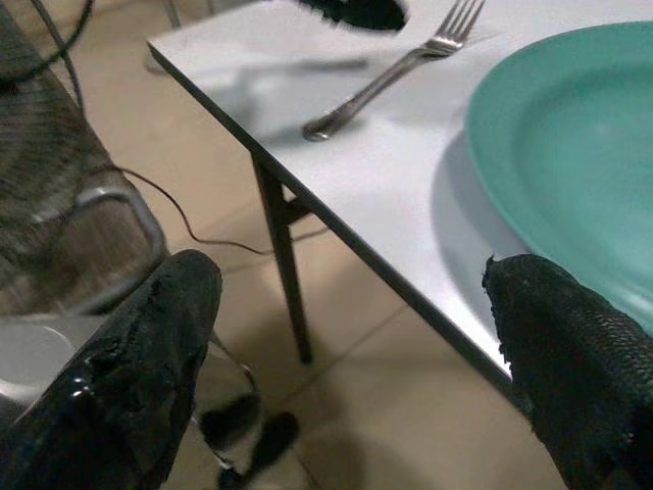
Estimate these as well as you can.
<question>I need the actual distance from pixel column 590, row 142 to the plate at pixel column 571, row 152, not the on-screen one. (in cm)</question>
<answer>It's about 1.4 cm.</answer>
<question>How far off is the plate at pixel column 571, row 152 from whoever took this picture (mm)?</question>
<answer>201 mm or so.</answer>
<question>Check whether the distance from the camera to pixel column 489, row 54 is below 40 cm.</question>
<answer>yes</answer>
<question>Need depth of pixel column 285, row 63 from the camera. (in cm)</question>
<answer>About 30.2 cm from the camera.</answer>
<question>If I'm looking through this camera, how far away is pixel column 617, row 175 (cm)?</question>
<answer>19.1 cm from the camera.</answer>
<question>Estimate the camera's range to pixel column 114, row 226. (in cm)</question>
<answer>It's 59.5 cm away.</answer>
